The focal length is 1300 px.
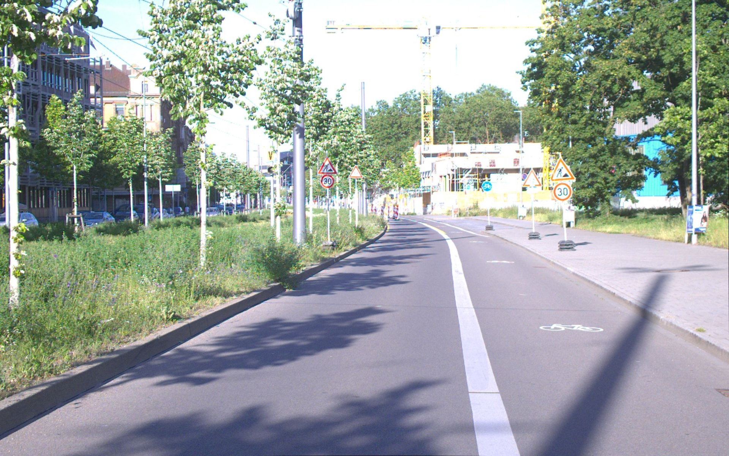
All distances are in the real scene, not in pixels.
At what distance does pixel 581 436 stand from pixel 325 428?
1751 mm

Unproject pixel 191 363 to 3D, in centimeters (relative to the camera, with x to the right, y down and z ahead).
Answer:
(-162, 132, 1241)

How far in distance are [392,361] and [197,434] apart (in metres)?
4.39

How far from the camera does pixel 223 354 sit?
517 inches

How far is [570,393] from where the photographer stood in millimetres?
10785

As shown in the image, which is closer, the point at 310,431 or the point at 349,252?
the point at 310,431

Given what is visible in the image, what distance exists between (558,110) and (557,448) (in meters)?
69.2

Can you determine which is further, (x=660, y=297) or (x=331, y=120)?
(x=331, y=120)

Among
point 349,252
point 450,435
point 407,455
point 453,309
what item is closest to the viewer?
point 407,455

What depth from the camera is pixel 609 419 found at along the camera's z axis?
375 inches

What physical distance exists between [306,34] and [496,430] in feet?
96.1

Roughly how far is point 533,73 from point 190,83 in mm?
56767

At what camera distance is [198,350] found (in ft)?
44.2

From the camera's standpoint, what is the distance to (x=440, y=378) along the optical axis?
11.6m

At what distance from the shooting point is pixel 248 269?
71.2ft

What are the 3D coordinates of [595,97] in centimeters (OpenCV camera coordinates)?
(1262, -676, 7038)

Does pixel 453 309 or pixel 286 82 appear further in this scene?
pixel 286 82

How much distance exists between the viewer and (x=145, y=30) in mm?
22731

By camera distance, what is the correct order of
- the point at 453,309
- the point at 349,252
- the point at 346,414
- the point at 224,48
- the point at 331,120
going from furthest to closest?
the point at 331,120 > the point at 349,252 > the point at 224,48 > the point at 453,309 > the point at 346,414

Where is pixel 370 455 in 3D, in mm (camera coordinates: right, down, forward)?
(49, 1428, 8051)

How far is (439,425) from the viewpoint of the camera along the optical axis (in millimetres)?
9160

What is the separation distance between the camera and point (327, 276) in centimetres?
2620

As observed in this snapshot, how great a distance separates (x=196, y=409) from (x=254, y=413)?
48cm
